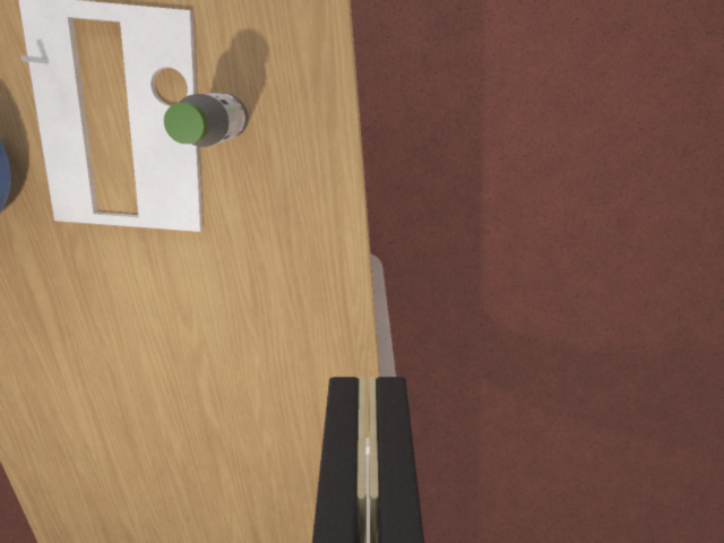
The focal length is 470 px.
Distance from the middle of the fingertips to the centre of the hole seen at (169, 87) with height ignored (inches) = 8
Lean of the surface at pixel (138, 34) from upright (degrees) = 90
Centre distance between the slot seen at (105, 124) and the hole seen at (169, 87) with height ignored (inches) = 3
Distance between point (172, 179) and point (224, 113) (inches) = 5
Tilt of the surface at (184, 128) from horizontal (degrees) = 0
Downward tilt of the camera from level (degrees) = 69
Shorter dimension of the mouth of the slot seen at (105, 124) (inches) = 2
